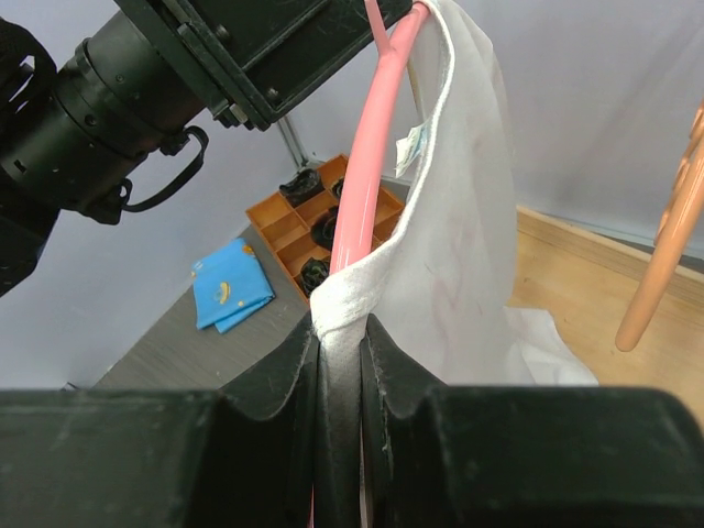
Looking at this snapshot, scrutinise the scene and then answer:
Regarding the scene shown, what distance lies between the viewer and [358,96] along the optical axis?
85.0 cm

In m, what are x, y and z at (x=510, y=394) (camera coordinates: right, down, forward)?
(0.013, 0.010, 0.034)

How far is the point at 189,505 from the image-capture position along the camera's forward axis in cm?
3.3

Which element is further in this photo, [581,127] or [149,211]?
[149,211]

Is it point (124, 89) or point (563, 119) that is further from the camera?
point (563, 119)

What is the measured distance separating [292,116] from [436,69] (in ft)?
2.895

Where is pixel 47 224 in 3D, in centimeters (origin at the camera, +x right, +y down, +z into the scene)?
(-16.9, -2.5, 24.3)

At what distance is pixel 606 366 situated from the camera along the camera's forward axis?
578mm

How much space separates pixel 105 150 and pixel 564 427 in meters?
0.246

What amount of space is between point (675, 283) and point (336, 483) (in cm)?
68.1

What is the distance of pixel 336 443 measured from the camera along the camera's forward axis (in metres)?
0.105

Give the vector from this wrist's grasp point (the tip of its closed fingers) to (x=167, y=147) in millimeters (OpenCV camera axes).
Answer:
(-97, -85, 89)

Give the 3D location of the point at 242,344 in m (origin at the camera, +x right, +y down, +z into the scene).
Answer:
(-0.188, 0.138, 0.786)

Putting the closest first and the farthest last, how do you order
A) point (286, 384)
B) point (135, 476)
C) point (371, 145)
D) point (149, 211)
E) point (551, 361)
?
point (135, 476), point (286, 384), point (371, 145), point (551, 361), point (149, 211)

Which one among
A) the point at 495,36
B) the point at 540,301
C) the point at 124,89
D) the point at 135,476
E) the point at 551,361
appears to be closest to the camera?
the point at 135,476

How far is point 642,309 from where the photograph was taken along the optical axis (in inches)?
9.09

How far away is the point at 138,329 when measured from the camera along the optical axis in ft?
3.058

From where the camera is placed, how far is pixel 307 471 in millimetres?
83

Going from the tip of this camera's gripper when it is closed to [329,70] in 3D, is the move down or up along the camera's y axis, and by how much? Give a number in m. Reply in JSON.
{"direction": "up", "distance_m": 0.104}

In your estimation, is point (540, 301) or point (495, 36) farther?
point (540, 301)

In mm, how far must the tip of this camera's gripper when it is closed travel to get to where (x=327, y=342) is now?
36

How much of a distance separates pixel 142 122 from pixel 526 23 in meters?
0.557

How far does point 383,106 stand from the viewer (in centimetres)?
14.7

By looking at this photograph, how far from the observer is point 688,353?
1.834 feet

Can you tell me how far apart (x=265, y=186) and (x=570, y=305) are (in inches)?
29.11

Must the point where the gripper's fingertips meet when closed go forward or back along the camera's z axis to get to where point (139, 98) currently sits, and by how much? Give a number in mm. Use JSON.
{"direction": "forward", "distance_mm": 56}

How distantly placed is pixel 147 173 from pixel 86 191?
26.32 inches
